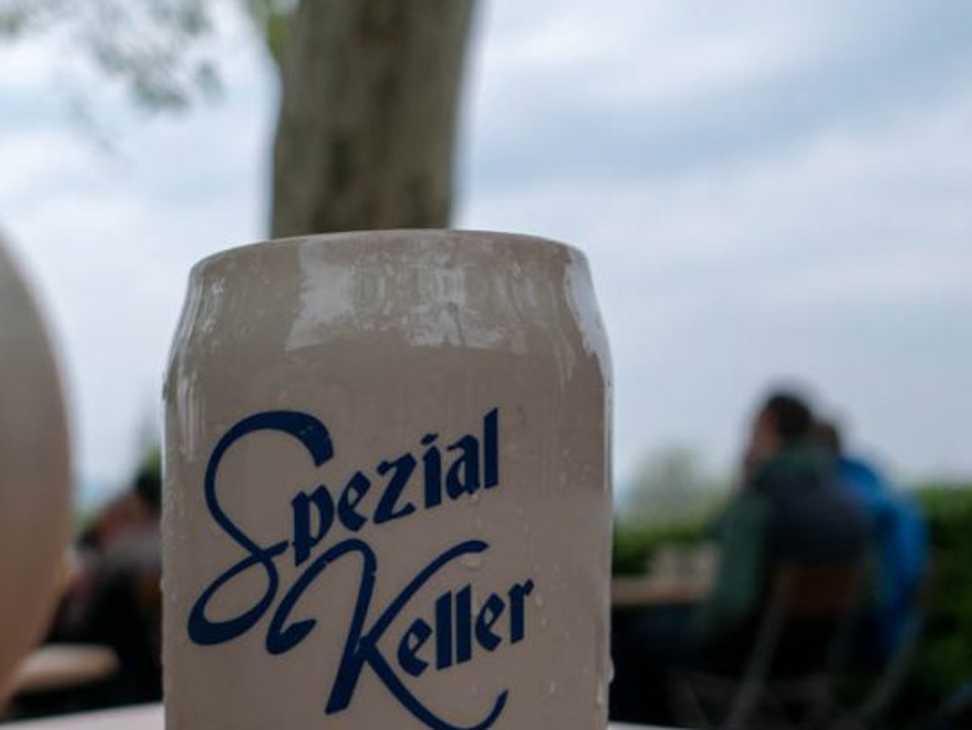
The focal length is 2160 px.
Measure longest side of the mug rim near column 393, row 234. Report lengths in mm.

~81 mm

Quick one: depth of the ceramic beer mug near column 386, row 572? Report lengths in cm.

~44.3 cm

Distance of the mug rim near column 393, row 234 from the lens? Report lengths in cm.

~44.0 cm

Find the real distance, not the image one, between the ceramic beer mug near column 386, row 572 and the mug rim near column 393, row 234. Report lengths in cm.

~6.8 cm

